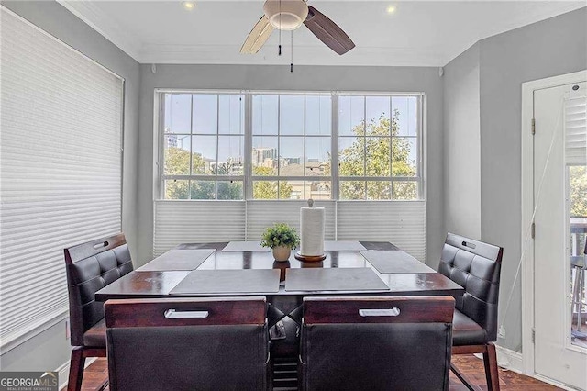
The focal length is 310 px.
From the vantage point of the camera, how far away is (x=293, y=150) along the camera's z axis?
3.19 m

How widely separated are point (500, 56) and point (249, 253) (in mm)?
2504

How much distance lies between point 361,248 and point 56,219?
2091 millimetres

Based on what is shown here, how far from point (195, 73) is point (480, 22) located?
2.52 m

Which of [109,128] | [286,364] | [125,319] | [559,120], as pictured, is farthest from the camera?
[109,128]

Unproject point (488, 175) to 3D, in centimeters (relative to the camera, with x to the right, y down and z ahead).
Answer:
(159, -16, 257)

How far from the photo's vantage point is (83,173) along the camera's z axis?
7.84 feet

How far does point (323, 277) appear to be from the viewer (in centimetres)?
154

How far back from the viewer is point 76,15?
2.27 meters

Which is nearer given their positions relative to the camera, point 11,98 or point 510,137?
point 11,98

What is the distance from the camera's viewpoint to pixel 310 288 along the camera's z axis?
1.38 metres

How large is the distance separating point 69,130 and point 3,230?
0.83 meters

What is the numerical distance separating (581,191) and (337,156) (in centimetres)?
188

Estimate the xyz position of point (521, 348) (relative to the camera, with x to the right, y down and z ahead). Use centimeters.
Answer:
(175, 117, 241)

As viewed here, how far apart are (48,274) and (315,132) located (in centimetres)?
244

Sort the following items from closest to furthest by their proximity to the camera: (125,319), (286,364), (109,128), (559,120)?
(125,319) < (286,364) < (559,120) < (109,128)

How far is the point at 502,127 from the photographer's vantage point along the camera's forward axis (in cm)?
251

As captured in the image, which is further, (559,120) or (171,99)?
(171,99)

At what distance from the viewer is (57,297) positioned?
7.07 ft

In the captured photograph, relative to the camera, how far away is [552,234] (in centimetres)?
227

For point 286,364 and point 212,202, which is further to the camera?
point 212,202

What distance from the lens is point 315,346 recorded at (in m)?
0.91

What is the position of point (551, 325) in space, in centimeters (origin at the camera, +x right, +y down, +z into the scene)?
(187, 94, 228)
